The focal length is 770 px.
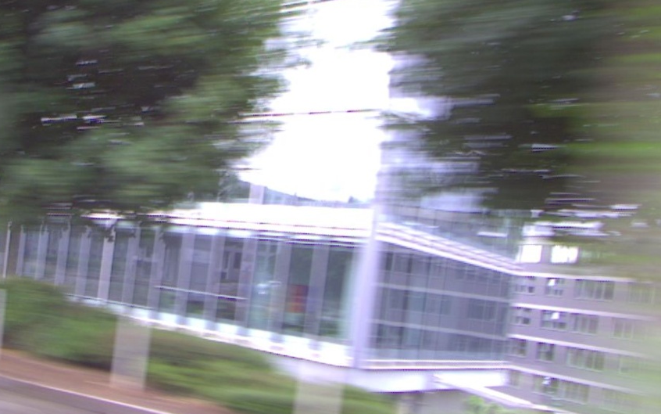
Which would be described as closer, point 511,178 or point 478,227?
point 511,178

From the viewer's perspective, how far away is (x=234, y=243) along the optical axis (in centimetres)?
2640

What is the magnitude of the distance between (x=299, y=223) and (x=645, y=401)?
2243cm

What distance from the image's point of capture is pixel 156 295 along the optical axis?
2822 cm

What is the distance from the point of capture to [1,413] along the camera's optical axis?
282 inches

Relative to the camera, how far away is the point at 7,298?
11.0 meters

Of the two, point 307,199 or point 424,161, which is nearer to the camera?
point 424,161

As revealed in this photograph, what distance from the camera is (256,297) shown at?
2629 centimetres

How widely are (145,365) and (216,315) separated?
56.3ft

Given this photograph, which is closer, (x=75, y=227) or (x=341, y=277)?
(x=75, y=227)

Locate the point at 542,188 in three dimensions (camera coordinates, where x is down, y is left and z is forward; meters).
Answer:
(-0.16, -2.11, 8.38)

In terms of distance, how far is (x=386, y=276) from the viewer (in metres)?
25.0

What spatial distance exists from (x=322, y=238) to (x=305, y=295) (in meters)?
4.83

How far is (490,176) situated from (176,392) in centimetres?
452

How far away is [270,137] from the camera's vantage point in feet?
40.0

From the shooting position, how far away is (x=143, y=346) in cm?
991

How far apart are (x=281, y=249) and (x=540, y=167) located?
1821 cm

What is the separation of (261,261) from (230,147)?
48.4ft

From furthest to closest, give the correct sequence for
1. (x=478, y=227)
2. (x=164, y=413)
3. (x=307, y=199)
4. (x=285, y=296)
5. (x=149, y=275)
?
(x=149, y=275), (x=307, y=199), (x=285, y=296), (x=478, y=227), (x=164, y=413)

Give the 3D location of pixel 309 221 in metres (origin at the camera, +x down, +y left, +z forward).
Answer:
(0.47, 0.74, 25.11)

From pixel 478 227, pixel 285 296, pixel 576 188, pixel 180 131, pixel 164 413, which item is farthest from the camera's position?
pixel 285 296

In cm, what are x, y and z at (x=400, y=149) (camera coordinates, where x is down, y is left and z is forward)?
(-67, -83, 1007)

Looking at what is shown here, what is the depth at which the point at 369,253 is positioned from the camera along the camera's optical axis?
934 inches
